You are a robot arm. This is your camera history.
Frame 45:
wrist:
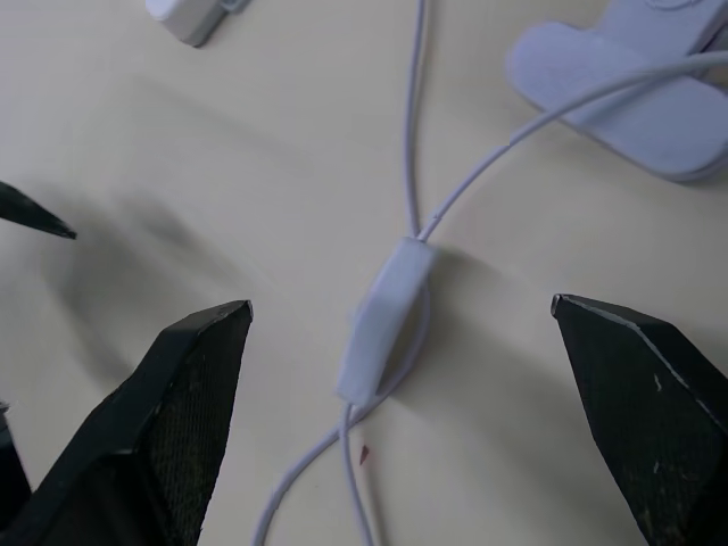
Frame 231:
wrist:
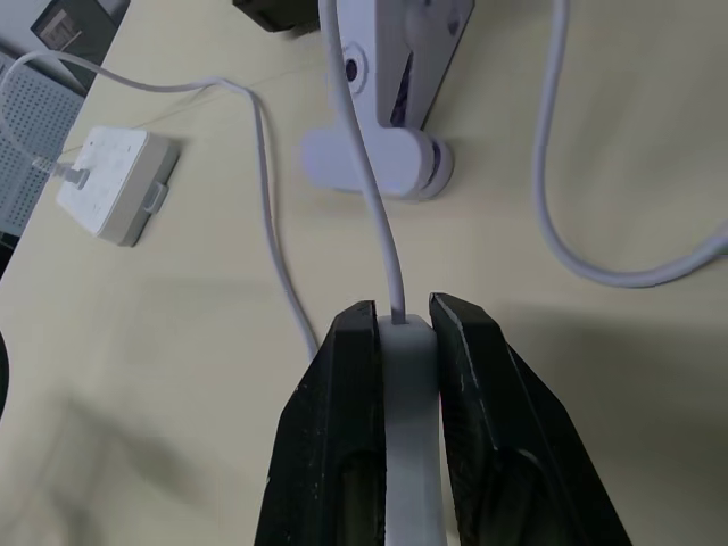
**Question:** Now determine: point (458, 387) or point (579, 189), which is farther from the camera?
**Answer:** point (579, 189)

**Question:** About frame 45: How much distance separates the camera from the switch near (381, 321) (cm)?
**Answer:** roughly 14.7 cm

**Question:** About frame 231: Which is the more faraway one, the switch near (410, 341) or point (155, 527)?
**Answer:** point (155, 527)

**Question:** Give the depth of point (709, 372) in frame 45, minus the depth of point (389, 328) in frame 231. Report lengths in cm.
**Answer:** -2.5 cm

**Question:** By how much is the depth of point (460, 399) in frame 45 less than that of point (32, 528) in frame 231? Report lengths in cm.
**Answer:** 13.3 cm

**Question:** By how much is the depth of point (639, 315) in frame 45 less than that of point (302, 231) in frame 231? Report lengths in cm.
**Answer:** 13.7 cm

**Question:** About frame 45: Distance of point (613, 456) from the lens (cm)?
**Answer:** roughly 7.8 cm

